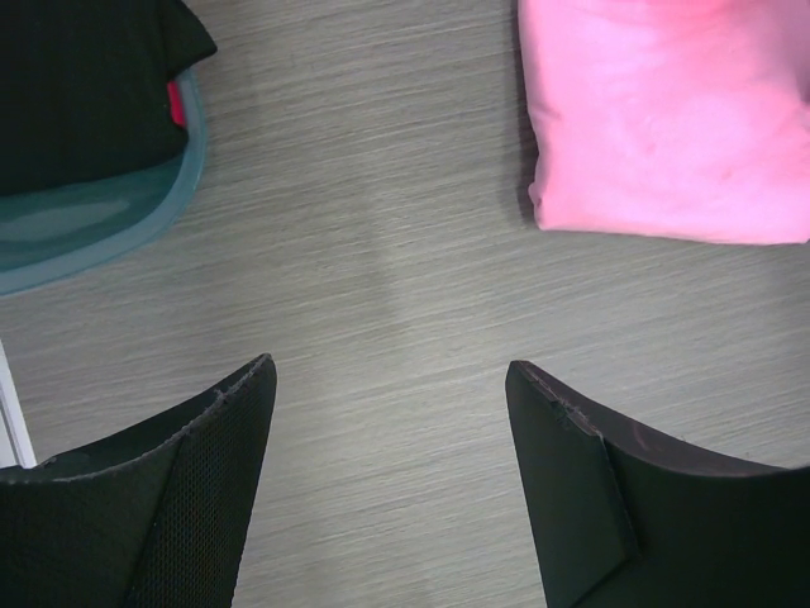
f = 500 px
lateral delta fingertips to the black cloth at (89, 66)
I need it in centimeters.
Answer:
Left by 18.0 cm.
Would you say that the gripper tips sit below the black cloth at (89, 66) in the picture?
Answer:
Yes.
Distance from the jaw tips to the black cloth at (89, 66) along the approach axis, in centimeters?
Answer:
~21.2 cm.
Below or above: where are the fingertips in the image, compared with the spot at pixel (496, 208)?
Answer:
Below.
